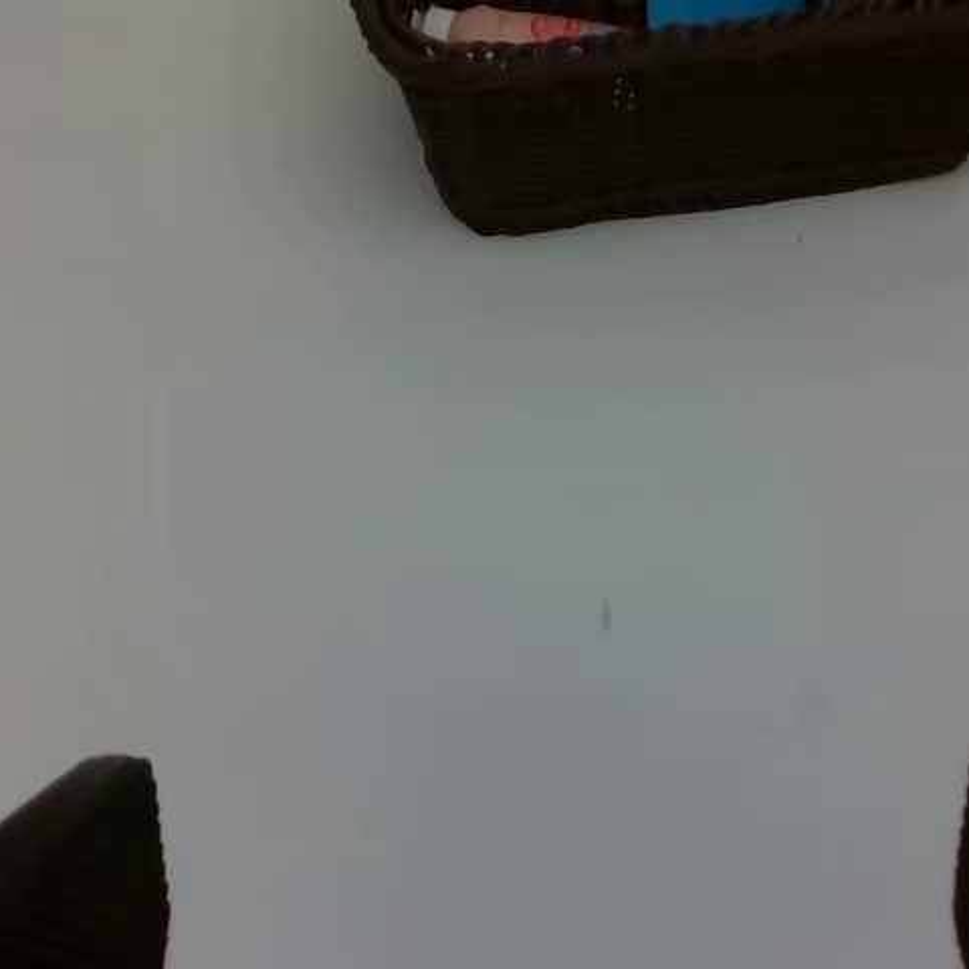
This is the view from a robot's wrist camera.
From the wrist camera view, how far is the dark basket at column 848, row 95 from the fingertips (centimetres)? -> 29.4 centimetres.
